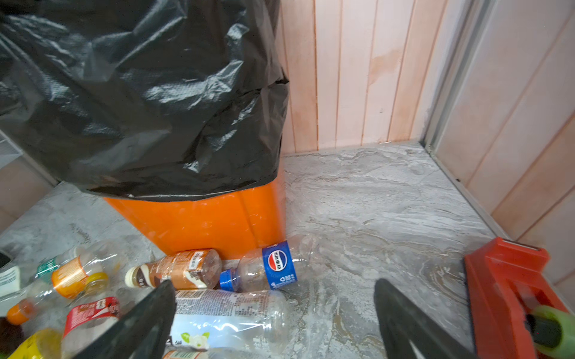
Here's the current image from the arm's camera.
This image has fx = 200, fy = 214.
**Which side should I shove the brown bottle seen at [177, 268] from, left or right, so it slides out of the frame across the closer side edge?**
right

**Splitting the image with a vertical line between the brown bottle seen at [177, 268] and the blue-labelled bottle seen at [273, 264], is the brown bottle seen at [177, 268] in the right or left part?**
left

